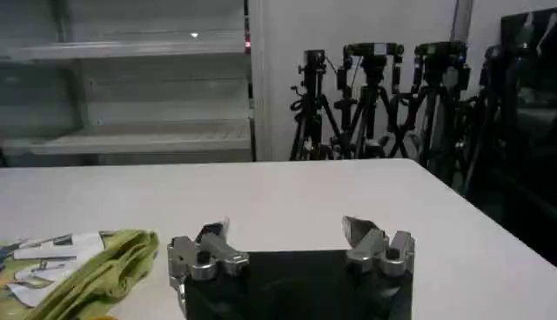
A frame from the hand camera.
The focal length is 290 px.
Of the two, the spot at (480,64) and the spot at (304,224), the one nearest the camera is the spot at (304,224).
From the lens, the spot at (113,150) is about 1.15 m away.
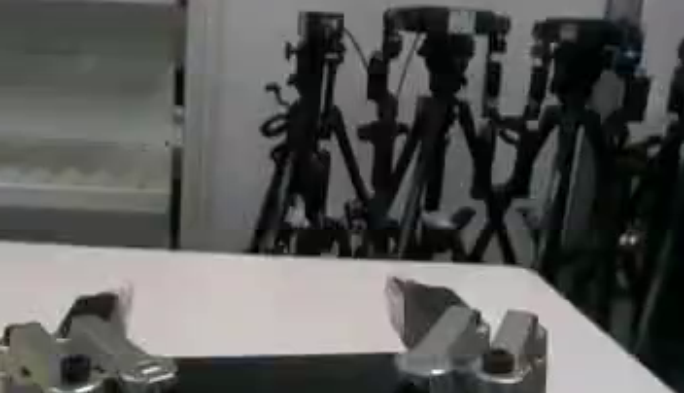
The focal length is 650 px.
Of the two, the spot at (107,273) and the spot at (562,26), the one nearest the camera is the spot at (107,273).
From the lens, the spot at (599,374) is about 0.52 m away.
